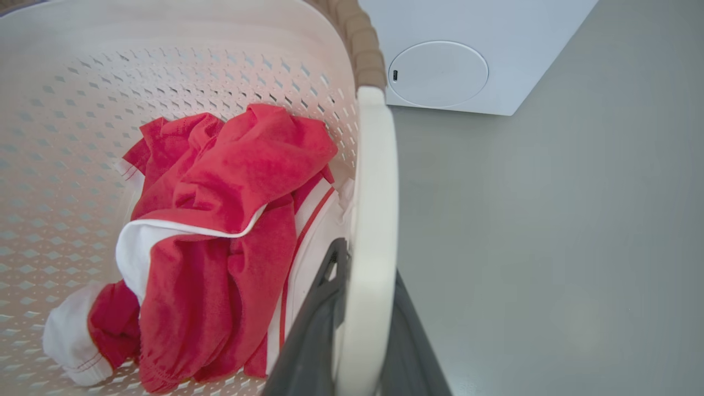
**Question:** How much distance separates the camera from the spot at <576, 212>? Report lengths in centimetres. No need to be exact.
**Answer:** 19 centimetres

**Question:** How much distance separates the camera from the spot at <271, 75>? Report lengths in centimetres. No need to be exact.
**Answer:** 15 centimetres

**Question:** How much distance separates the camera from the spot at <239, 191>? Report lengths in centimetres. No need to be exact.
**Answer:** 14 centimetres

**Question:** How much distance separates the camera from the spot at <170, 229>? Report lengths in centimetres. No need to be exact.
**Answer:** 14 centimetres

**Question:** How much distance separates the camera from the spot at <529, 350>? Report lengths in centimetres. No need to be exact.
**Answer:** 19 centimetres

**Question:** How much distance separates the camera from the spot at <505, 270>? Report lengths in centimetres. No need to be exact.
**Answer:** 21 centimetres

